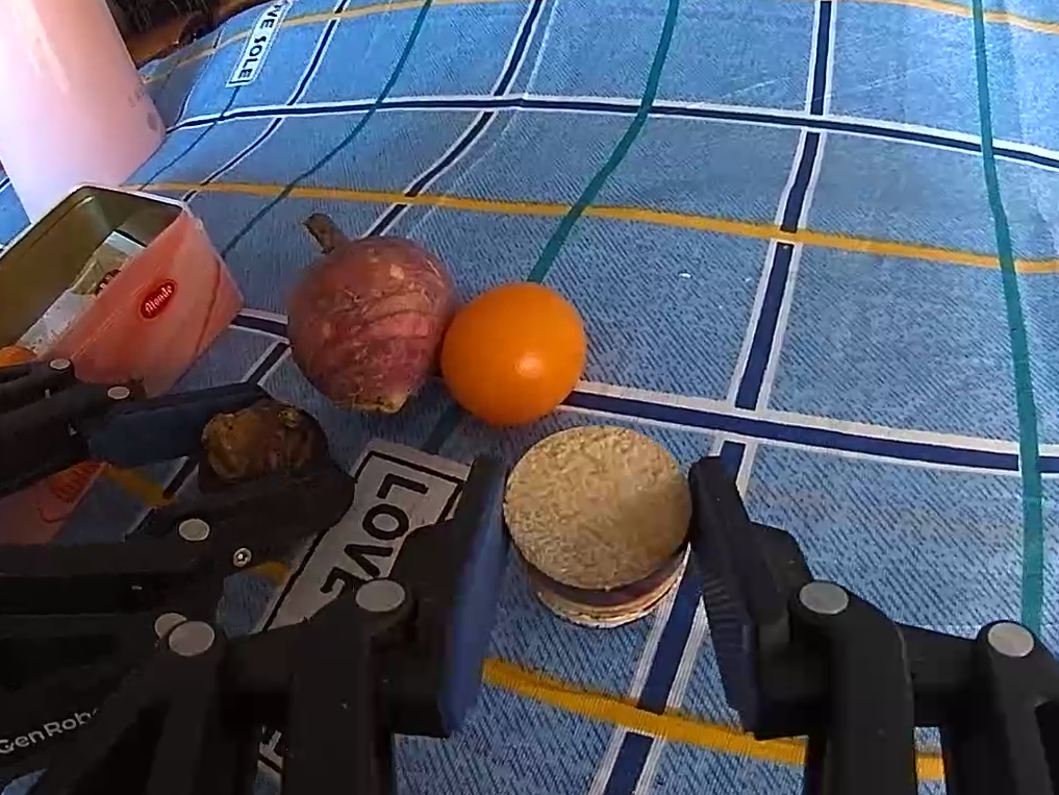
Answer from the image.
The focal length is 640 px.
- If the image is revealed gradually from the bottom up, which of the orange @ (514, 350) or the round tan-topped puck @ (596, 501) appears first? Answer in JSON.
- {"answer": "the round tan-topped puck"}
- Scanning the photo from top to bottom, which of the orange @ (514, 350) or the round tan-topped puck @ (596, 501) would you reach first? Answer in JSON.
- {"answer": "the orange"}
